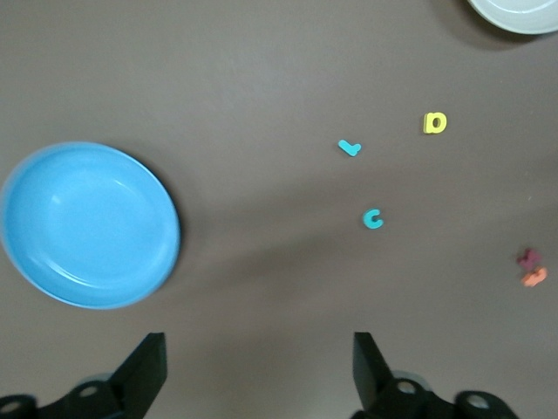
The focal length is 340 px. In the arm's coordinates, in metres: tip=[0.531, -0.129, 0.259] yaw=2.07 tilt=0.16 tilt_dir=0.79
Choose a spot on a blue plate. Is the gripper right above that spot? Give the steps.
Blue plate: at (90, 231)
Where the gripper would land: (263, 212)
Offset right in the image ≈ -0.210 m
Offset up in the image ≈ -0.015 m
Image right, in the arm's axes = (cos(yaw), sin(yaw)) = (cos(2.07), sin(2.07)) = (-0.479, 0.878)
Image up, in the arm's axes = (-sin(yaw), cos(yaw)) = (-0.878, -0.479)
Move = offset right × image right + offset up × image up = -0.210 × (-0.479, 0.878) + (-0.015) × (-0.878, -0.479) = (0.114, -0.177) m
Goal = tip + move = (0.531, -0.129) + (0.114, -0.177) = (0.645, -0.306) m
Length of the move = √(0.114² + (-0.177)²) = 0.211 m
Lined up (within 0.02 m)? 0.211 ≥ 0.02, so no
